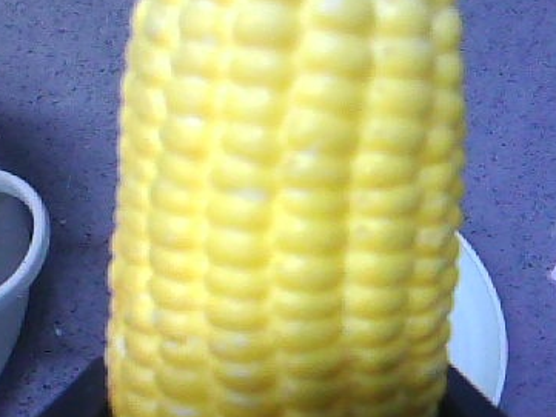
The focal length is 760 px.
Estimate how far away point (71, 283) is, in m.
0.437
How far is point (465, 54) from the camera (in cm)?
53.4
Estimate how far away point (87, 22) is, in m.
0.551
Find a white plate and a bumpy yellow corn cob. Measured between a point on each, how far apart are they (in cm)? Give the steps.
White plate: at (479, 340), depth: about 40.5 cm
Bumpy yellow corn cob: at (291, 148), depth: about 8.3 cm
Gap across the image: about 13.0 cm
Depth gap = 40.5 - 8.3 = 32.2 cm
Straight-line distance = sqrt(gap across the image^2 + depth gap^2) = sqrt(13.0^2 + 32.2^2) = 34.7 cm
